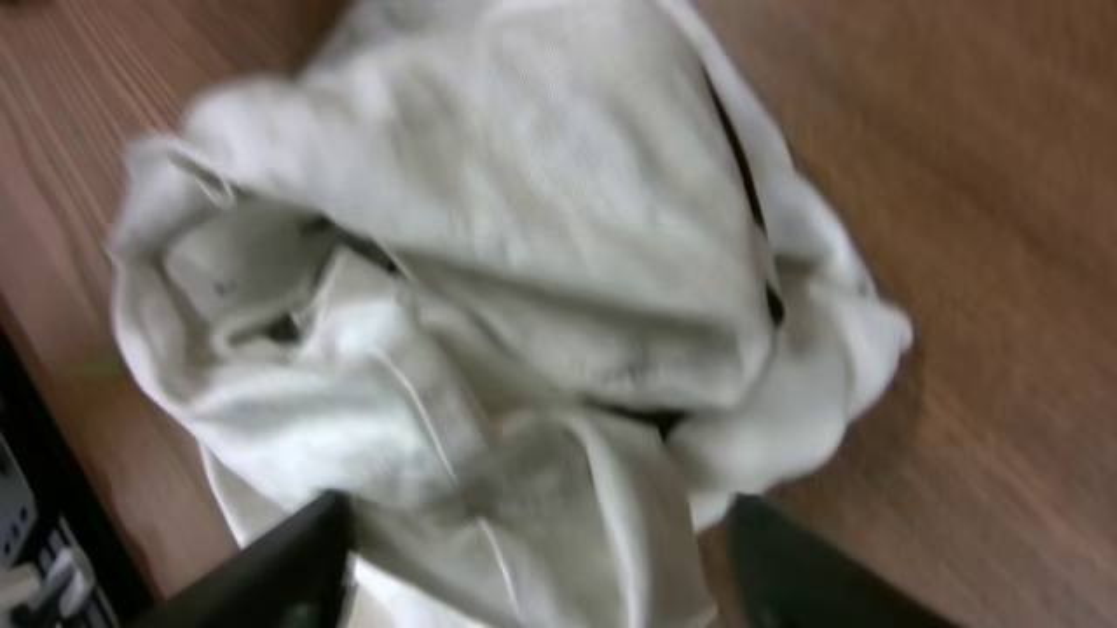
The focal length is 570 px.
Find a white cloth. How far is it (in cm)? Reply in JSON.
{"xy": [377, 348], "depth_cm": 11.1}
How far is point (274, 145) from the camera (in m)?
0.110
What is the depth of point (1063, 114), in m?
0.133
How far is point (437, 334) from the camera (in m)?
0.115
